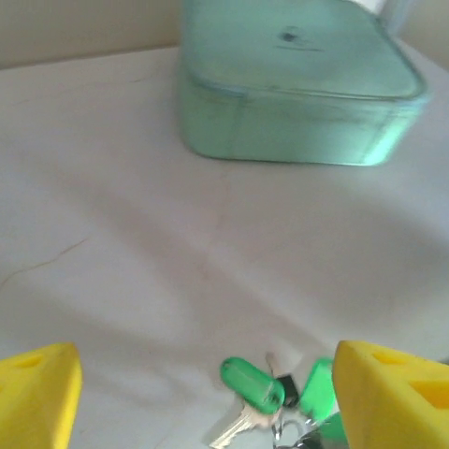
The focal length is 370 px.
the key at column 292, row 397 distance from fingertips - 19.5 cm.
